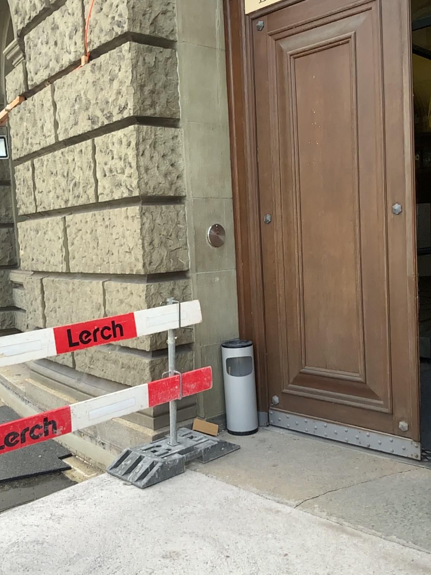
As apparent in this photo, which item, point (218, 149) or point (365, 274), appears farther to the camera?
point (218, 149)

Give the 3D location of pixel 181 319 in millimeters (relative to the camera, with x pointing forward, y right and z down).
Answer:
(3614, -203, 192)

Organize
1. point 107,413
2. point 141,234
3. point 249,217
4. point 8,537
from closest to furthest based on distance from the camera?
point 8,537
point 107,413
point 141,234
point 249,217

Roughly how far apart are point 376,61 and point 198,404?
247 cm

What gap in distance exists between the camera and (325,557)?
2.60 metres

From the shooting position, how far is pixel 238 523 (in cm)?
294

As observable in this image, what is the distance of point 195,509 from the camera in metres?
3.10

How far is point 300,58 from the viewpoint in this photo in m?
3.85

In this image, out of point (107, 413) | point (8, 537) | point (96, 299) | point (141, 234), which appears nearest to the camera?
point (8, 537)

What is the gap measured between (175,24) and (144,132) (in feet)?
2.55

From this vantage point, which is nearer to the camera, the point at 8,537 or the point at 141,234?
the point at 8,537

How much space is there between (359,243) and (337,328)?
1.85 feet

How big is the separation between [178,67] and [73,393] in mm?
2580

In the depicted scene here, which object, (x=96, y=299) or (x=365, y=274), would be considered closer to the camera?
(x=365, y=274)

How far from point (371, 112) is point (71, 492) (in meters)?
2.76

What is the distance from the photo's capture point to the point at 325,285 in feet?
12.8

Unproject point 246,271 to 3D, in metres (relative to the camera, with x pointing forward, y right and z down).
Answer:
(4.28, 0.22, -0.11)

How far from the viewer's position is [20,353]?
308 cm

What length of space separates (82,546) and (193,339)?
5.59 ft

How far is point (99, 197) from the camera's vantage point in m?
4.27

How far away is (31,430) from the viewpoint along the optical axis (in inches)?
124

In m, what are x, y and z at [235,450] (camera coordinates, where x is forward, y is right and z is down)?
(3.87, 0.13, 1.04)

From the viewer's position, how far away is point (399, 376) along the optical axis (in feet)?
11.5
